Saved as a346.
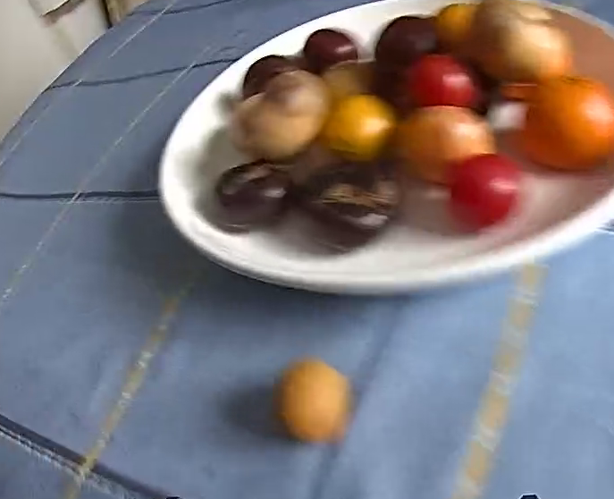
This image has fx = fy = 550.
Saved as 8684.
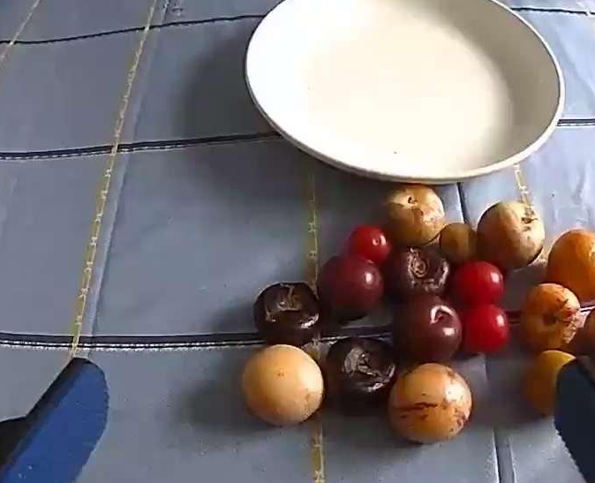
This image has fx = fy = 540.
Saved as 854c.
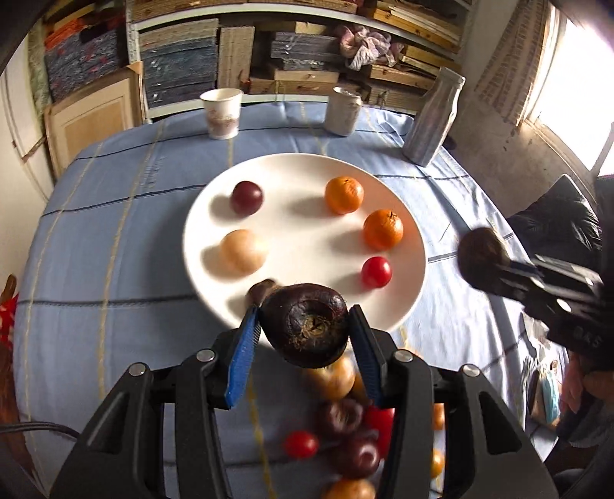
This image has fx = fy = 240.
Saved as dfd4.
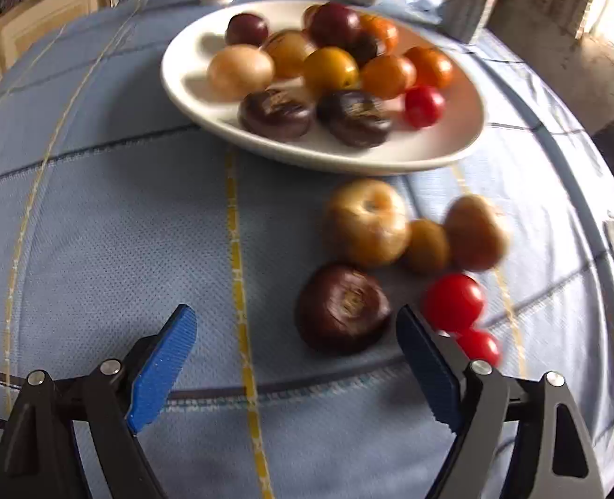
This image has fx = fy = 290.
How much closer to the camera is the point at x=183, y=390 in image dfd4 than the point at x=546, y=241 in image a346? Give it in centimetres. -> 6.1
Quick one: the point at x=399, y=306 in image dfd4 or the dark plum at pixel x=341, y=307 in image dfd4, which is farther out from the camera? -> point at x=399, y=306 in image dfd4
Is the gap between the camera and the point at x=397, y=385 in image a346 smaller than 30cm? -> Yes
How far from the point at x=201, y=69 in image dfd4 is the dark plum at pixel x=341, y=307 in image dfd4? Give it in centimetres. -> 20.2
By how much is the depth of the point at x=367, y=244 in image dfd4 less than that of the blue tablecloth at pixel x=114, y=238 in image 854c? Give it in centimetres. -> 10.6
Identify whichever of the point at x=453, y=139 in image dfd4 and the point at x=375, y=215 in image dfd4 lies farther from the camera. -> point at x=453, y=139 in image dfd4
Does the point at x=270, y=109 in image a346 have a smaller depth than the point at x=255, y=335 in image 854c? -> No
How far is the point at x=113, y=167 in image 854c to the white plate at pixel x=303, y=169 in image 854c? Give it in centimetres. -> 35.2
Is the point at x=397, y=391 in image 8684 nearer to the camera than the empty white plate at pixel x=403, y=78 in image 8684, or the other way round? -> point at x=397, y=391 in image 8684
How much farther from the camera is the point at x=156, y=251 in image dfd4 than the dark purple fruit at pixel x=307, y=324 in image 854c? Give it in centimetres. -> 3.1
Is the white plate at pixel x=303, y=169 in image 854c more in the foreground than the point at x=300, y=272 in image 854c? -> No
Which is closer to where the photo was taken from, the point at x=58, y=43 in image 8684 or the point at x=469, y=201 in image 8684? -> point at x=469, y=201 in image 8684
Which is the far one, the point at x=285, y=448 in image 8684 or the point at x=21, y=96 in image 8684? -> point at x=21, y=96 in image 8684
